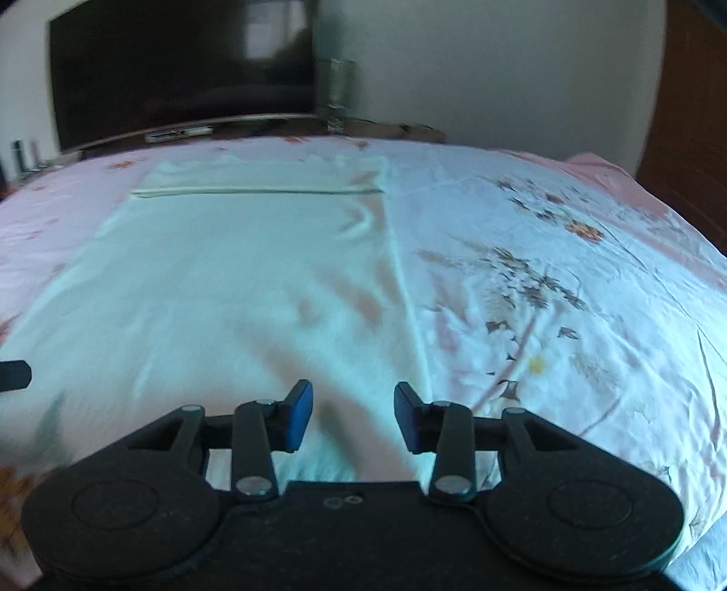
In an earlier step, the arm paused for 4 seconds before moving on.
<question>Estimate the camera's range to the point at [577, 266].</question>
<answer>The point at [577, 266] has a depth from the camera of 34.7 centimeters.</answer>
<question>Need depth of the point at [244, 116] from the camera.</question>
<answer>The scene depth at the point at [244, 116] is 104.1 centimeters.</answer>
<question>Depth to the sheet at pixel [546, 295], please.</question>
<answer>Looking through the camera, the sheet at pixel [546, 295] is about 29.4 centimeters away.</answer>
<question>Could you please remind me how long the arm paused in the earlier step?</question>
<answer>The arm paused for 4 seconds.</answer>
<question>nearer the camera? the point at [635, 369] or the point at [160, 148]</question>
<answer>The point at [635, 369] and the point at [160, 148] differ in depth, and the closer of them is the point at [635, 369].</answer>
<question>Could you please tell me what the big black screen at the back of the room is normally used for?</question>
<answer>Watching shows or videos</answer>
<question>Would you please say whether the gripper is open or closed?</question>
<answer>It is open</answer>
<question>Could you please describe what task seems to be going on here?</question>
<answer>The gripper seems to be about to spread out or fold the pale cloth lying on the bed.</answer>
